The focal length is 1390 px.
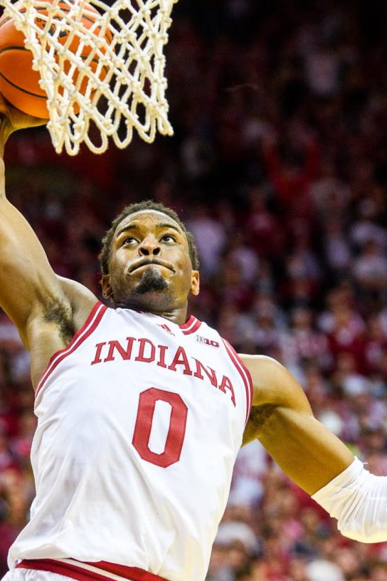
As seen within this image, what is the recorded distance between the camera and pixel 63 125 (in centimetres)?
431

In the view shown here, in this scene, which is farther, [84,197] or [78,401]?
[84,197]

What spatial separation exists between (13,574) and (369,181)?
13.6m

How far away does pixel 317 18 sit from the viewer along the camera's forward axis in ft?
63.7

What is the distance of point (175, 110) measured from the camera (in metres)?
17.6

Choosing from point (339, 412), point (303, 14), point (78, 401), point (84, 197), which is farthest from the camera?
point (303, 14)

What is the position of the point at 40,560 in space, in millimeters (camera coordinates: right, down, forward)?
(-398, 705, 3608)

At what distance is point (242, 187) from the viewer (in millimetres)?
16759

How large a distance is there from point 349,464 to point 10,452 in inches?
286

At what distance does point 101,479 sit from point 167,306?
70cm

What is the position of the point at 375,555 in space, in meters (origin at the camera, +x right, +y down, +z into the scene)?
(1.44, 2.10, 11.04)

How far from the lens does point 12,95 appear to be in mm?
4343

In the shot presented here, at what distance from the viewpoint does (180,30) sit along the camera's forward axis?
18313mm

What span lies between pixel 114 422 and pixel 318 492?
2.77 ft

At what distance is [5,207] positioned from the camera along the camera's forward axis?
4.06 metres

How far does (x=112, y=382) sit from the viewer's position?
3.77 metres

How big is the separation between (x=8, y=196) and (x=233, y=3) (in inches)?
231

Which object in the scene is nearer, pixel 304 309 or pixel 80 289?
pixel 80 289

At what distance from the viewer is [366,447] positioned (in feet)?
41.2

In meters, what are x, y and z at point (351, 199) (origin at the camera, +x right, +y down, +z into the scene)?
(1.88, -1.08, 16.63)

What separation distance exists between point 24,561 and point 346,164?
45.7 ft

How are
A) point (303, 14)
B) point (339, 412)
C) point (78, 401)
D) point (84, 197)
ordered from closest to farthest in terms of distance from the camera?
1. point (78, 401)
2. point (339, 412)
3. point (84, 197)
4. point (303, 14)

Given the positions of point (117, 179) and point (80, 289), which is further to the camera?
point (117, 179)
